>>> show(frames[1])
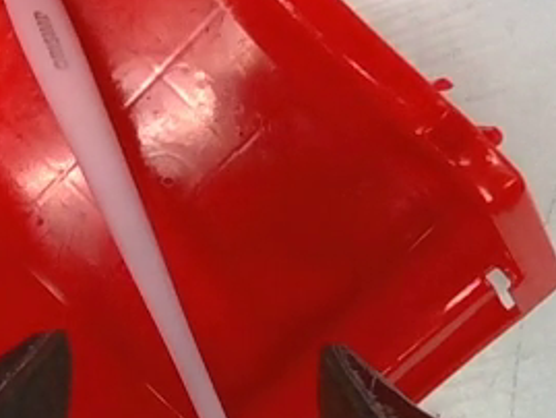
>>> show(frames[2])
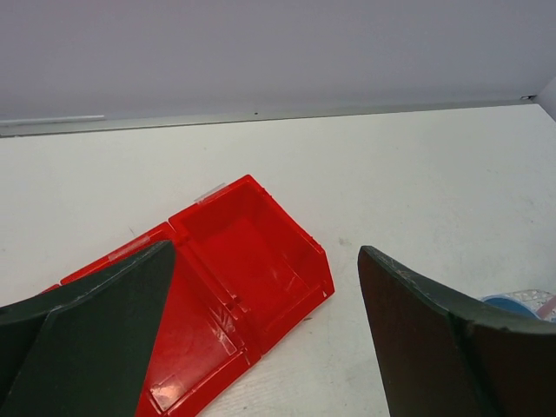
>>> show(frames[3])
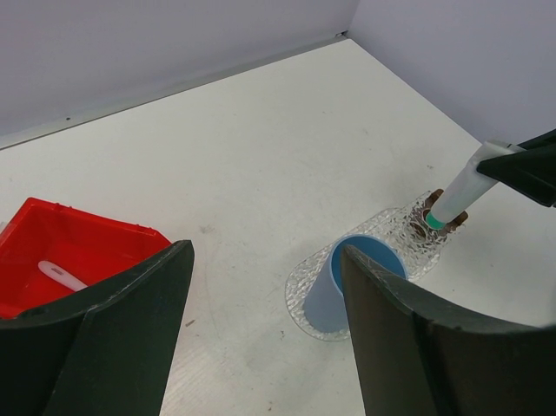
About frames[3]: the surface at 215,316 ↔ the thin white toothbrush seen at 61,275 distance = 0.18 m.
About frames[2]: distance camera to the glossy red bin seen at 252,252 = 0.46 m.
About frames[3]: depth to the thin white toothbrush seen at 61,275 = 0.38 m.
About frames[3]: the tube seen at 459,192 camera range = 0.43 m.
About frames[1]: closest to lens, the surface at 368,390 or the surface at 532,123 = The surface at 368,390.
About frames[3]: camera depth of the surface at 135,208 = 0.47 m.
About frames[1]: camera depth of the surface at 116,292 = 0.24 m.
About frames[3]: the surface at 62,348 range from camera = 0.06 m.
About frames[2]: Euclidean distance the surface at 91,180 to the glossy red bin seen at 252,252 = 0.25 m.
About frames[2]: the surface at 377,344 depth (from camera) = 0.12 m.
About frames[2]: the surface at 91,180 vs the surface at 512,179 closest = The surface at 91,180.
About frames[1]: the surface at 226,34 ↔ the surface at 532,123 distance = 0.09 m.
